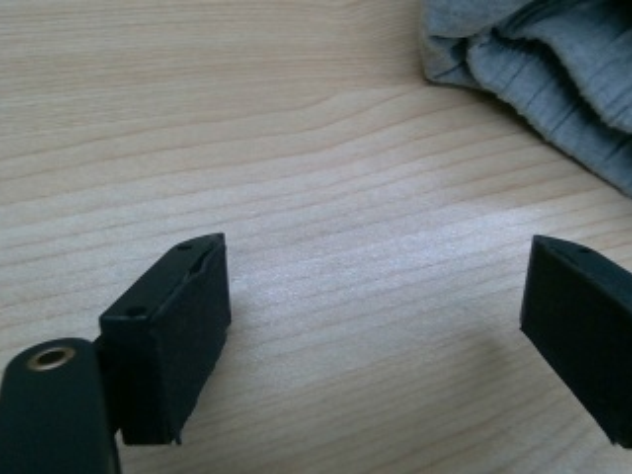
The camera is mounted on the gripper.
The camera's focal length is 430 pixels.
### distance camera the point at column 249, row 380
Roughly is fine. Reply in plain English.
Roughly 10 cm.

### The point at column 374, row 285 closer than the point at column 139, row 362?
No.

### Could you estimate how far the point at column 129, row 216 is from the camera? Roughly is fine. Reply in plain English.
Roughly 12 cm.

